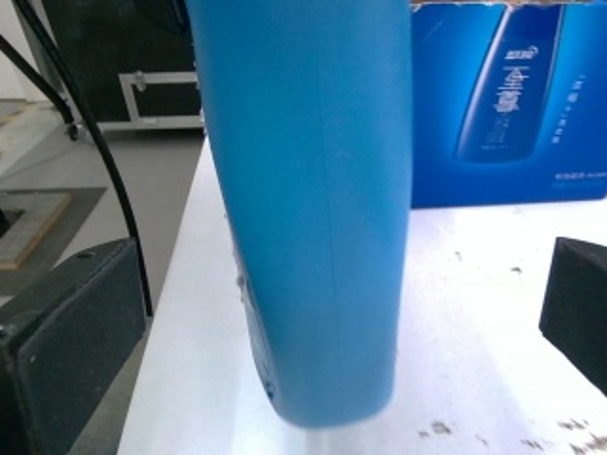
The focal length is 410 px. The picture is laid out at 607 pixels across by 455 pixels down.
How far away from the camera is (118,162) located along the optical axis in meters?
1.965

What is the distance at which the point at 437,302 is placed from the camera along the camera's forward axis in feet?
0.915

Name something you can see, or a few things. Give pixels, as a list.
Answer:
- bottle (310, 207)

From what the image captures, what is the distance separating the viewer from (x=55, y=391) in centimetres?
6.1

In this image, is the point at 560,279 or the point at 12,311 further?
the point at 560,279

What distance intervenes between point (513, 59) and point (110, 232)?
150.3 cm

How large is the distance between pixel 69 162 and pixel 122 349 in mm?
2213

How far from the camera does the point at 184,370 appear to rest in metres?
0.241

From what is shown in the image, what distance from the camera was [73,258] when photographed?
8.1 centimetres

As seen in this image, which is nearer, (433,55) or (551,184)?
(433,55)

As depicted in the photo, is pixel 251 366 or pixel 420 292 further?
pixel 420 292

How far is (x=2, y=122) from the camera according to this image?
95.09 inches

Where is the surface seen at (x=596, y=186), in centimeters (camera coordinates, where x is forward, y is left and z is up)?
(36.5, -26.2, 3.6)

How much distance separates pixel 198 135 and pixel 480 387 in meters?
2.140

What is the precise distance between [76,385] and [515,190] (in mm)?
374

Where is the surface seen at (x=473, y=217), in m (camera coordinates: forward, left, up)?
(0.357, -0.147, 0.009)

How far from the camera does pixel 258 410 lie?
0.724 feet

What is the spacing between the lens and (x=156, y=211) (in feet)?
5.282
